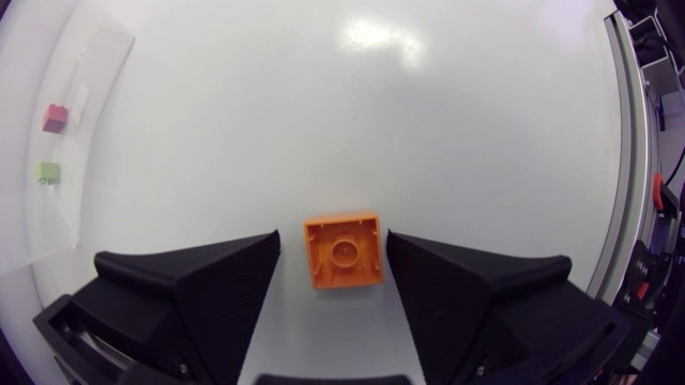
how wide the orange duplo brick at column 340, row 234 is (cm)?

3.1 centimetres

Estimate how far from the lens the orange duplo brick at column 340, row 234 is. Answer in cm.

10.3 centimetres

